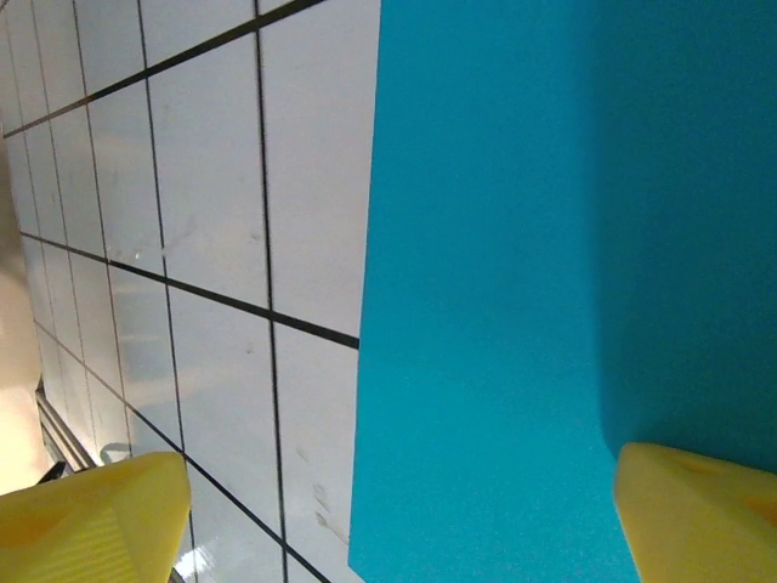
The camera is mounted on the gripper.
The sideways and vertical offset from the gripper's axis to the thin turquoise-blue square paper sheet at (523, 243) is 2.7 cm to the right and 3.7 cm up.
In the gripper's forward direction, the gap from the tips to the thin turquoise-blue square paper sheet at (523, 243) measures 2.9 cm.
